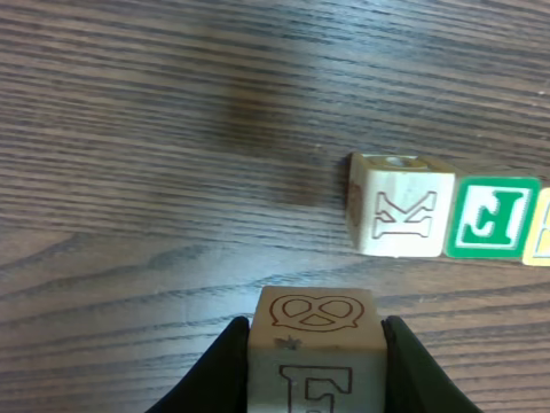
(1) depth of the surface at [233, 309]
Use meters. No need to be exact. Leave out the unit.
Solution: 0.17
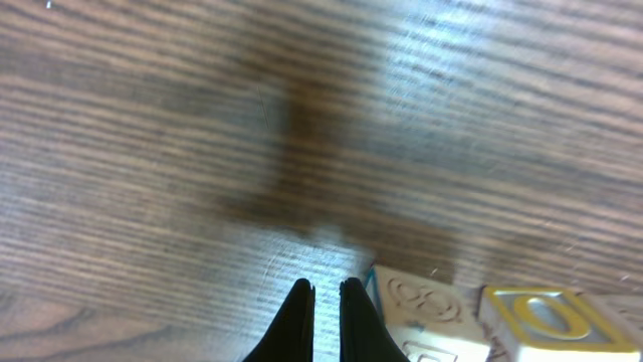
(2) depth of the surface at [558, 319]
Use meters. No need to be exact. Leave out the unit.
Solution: 0.10
